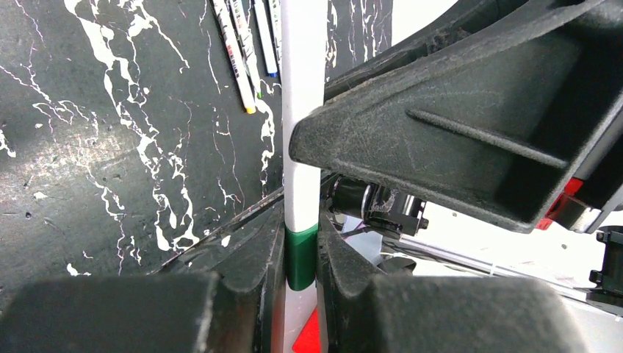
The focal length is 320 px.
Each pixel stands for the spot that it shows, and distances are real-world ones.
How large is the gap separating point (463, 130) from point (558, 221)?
0.045 meters

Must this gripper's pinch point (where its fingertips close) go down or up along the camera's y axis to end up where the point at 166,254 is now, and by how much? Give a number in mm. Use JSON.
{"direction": "down", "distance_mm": 48}

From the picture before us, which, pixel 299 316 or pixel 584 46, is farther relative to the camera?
pixel 299 316

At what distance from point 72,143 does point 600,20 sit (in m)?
0.259

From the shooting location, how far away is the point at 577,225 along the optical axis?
0.097 m

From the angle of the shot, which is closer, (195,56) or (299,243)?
(299,243)

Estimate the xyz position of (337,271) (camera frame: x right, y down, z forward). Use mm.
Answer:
(8, 23, 80)

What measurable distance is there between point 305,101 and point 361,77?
0.024m

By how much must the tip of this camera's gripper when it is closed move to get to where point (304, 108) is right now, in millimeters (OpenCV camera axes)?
(2, -39, -57)

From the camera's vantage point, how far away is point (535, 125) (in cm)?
9.9

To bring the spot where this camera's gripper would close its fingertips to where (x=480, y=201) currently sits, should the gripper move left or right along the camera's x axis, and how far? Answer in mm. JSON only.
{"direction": "right", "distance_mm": 60}

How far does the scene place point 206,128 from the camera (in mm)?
289

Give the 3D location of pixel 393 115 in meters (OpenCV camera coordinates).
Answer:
(0.025, -0.019, 0.092)

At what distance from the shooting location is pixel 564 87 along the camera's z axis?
0.308ft

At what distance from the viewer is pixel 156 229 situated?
267mm

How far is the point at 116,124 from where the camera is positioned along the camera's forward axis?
22.4cm

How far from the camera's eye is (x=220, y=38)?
28.3 centimetres

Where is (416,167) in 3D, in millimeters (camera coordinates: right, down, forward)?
(35, -4, 100)

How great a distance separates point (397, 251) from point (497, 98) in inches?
29.47

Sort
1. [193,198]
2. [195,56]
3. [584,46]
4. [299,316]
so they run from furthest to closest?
1. [299,316]
2. [193,198]
3. [195,56]
4. [584,46]

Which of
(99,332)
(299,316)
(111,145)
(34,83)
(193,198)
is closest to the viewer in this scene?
(99,332)

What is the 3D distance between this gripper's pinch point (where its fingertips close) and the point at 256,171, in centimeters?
21.6

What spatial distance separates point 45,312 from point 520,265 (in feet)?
2.660

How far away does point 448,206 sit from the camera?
100 millimetres

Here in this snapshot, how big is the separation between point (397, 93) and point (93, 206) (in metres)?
0.224

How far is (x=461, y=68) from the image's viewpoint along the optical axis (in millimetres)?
89

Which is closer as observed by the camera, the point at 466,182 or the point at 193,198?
the point at 466,182
